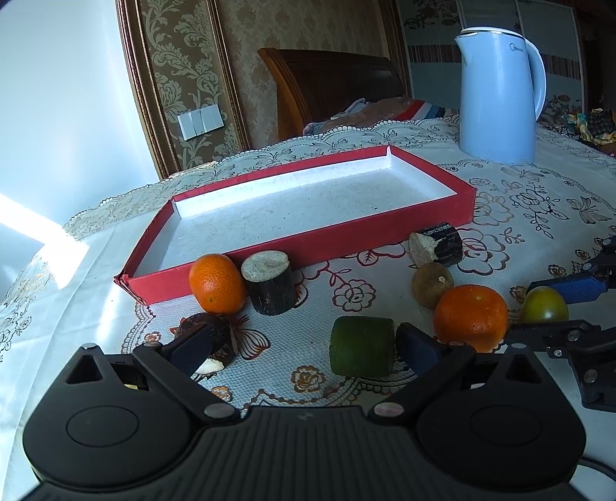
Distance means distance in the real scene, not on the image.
dist the spot at column 200, row 263 to the spot at column 510, row 66: 49.5 cm.
the spot at column 276, row 481 ↔ the spot at column 335, row 298 distance: 16.1 cm.
estimated 3D distance, the spot at column 89, row 308 to the spot at column 379, row 187: 35.5 cm.
the spot at column 200, row 263 depth: 18.0 cm.
